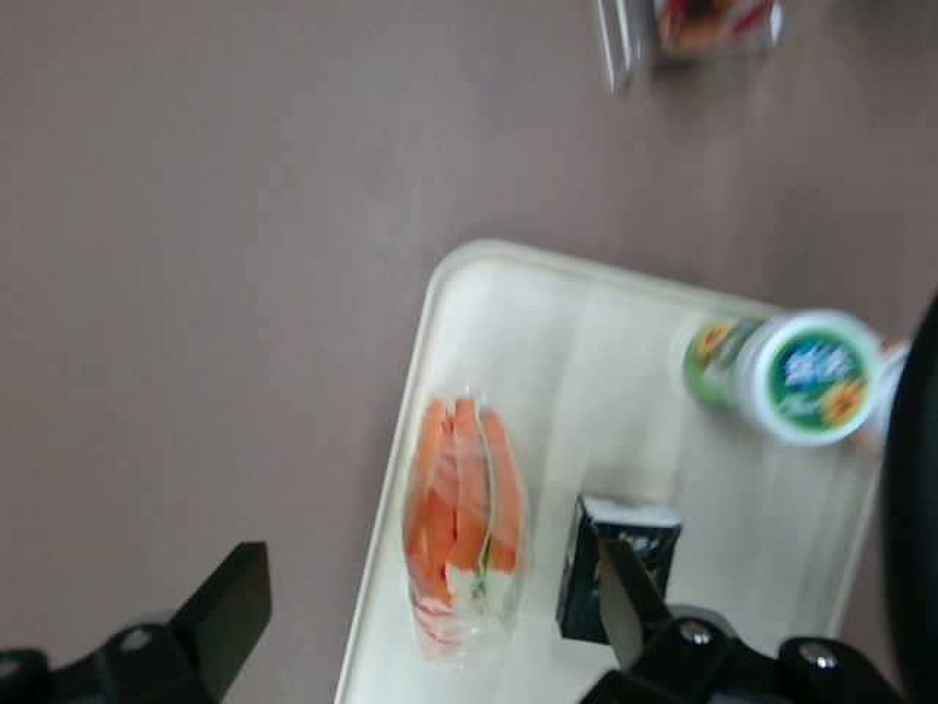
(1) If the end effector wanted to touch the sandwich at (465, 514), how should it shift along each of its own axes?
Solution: It's 0.4 cm right, 4.4 cm down and 12.4 cm forward.
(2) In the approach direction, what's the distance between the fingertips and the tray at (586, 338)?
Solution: Estimated 16.5 cm.
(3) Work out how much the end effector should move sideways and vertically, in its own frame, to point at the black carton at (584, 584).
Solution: It's 6.6 cm right and 8.5 cm down.
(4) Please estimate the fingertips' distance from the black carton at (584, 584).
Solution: 16.9 cm in a straight line.
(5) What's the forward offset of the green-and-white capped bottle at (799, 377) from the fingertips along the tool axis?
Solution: 8.2 cm more.
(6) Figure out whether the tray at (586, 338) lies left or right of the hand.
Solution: Right, no doubt.
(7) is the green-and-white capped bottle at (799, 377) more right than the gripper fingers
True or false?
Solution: true
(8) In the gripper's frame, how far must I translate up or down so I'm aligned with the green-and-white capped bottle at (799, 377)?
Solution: Shift 3.3 cm up.
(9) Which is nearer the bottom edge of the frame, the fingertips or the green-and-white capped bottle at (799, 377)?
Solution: The fingertips are nearer the bottom of the frame than the green-and-white capped bottle at (799, 377).
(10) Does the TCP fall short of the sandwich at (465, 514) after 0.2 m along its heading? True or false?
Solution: false
